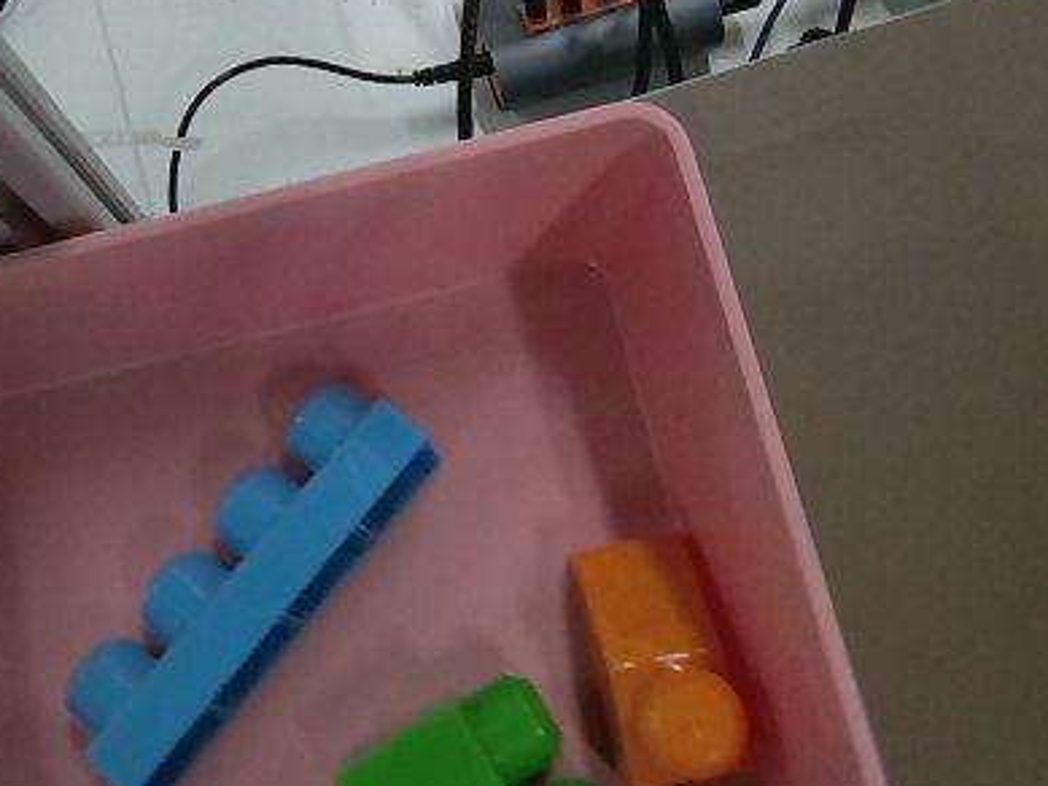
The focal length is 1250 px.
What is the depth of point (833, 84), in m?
0.41
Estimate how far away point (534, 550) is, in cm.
37.4
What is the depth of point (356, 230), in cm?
33.3
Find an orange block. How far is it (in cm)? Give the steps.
Position in the image: (674, 709)
Edges: (635, 543), (692, 781)
Size in pixels = sqrt((692 - 635)^2 + (781 - 543)^2) = 245 px
True size: about 6.6 cm
Depth = focal length * true size / size in pixels = 1250 * 6.6 / 245 = 33.7 cm
